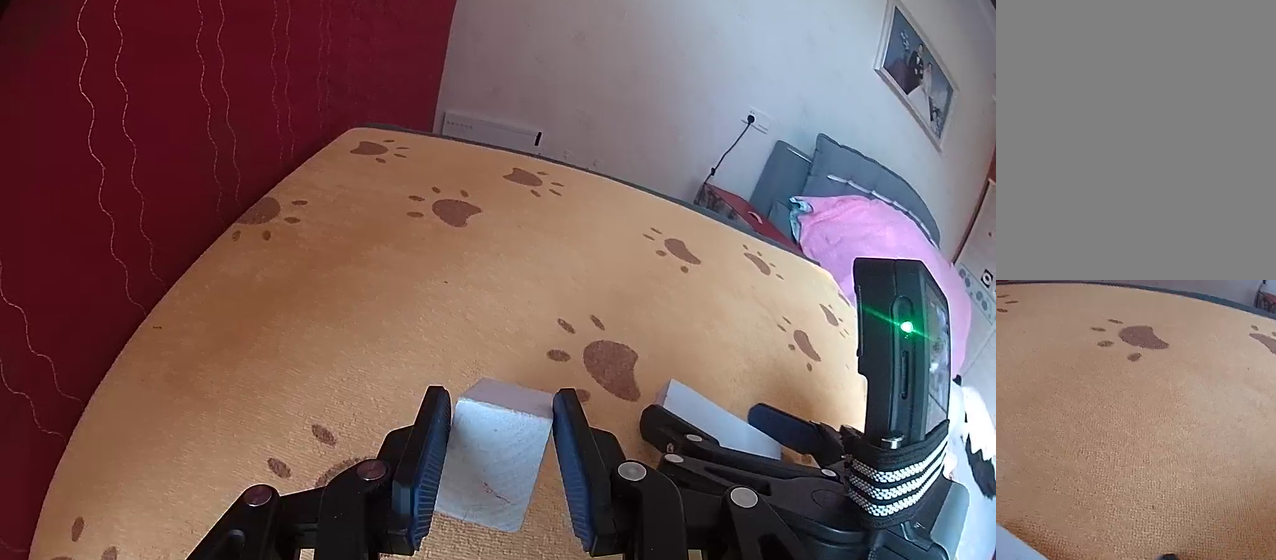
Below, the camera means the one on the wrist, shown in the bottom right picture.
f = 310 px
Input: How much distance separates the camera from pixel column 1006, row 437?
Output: approximately 162 mm
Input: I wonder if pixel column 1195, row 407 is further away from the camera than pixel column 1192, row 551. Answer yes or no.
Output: yes
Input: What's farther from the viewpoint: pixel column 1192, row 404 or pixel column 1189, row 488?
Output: pixel column 1192, row 404
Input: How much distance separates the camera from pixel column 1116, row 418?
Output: approximately 185 mm
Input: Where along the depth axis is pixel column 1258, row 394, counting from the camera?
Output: approximately 233 mm
